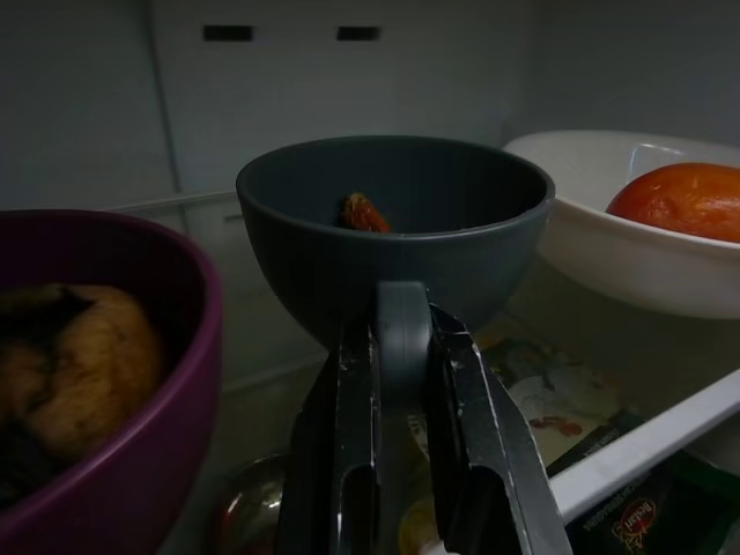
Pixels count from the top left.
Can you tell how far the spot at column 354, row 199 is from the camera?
20.4 cm
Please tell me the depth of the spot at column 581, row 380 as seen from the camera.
34.8 cm
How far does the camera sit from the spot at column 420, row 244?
10.9 cm
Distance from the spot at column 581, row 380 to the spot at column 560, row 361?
2.1 cm
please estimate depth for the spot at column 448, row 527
6.8 cm
